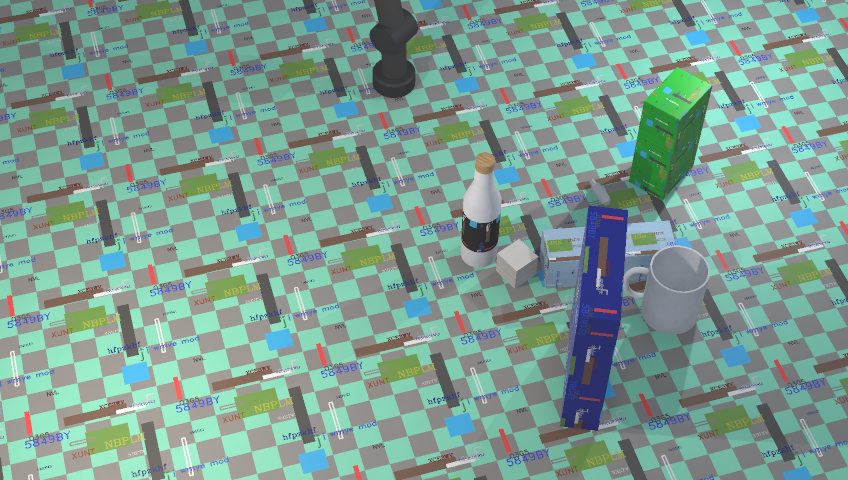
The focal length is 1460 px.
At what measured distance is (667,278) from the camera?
2.334 m

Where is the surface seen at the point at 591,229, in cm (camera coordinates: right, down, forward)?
(23.7, -1.5, 206.4)

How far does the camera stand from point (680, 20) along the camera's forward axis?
2751 millimetres

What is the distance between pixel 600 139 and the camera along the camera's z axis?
8.396ft

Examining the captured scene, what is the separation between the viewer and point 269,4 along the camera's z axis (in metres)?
2.762

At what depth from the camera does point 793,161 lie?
2533 mm

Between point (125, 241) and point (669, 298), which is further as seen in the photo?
point (125, 241)

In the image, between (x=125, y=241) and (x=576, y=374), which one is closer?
(x=576, y=374)

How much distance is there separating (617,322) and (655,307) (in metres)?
0.315

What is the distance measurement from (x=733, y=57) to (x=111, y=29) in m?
1.152

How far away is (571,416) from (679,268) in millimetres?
319

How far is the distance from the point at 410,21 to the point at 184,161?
0.458 m

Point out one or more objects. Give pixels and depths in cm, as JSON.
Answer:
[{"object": "bottle", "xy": [481, 215], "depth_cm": 227.5}, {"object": "plug", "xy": [599, 192], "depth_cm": 246.1}]

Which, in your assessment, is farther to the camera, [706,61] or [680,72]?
[706,61]

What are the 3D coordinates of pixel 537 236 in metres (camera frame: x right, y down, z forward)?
(0.188, -0.006, 2.422)

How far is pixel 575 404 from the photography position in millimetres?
2142

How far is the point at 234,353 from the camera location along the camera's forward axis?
2268 millimetres

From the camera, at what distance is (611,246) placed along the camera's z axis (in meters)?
2.045
